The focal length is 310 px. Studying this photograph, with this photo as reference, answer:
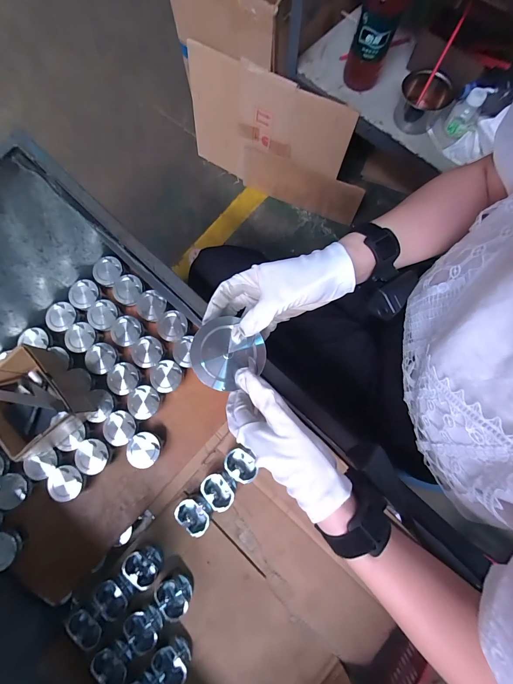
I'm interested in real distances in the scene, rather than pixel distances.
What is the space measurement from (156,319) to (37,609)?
0.690 m

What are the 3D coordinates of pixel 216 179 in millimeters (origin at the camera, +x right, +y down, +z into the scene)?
(-160, -654, 1233)

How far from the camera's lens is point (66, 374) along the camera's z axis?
0.730 m

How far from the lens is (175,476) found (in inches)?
28.82

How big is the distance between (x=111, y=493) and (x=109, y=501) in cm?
1.7

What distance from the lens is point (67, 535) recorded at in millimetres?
761

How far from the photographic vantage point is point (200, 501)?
695mm

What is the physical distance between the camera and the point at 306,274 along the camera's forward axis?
0.297 metres

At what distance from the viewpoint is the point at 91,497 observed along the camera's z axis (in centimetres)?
72.8

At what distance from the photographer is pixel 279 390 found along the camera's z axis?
403 mm

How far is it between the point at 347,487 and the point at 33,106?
2009 millimetres

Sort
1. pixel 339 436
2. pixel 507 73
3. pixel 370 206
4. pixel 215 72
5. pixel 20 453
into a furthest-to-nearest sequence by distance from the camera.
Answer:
pixel 370 206 → pixel 215 72 → pixel 507 73 → pixel 20 453 → pixel 339 436

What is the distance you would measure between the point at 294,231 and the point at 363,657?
4.004 feet

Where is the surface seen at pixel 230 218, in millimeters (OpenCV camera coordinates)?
(-105, -492, 1226)

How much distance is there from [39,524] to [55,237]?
675 mm

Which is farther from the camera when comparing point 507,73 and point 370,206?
point 370,206

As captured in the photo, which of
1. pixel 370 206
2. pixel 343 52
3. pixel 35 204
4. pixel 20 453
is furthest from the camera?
pixel 370 206

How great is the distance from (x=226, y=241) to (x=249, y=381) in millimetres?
1007

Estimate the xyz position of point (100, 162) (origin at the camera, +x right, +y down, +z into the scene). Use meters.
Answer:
(-0.741, -0.849, 1.456)

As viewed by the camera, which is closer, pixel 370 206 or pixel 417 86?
pixel 417 86

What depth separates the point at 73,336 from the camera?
29.93 inches

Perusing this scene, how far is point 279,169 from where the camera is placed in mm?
1110
